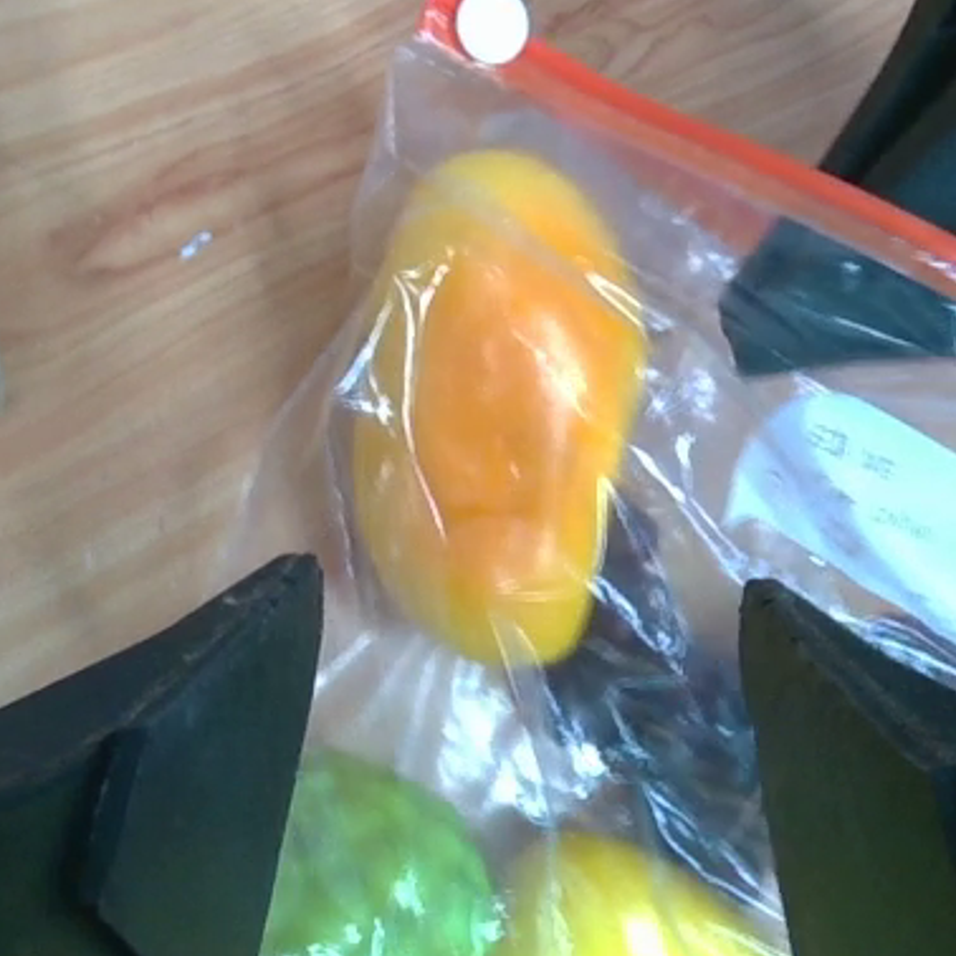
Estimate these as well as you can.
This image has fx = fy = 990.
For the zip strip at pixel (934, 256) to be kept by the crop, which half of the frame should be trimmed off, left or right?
left
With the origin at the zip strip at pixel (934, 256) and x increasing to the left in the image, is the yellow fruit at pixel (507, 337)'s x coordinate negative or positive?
positive
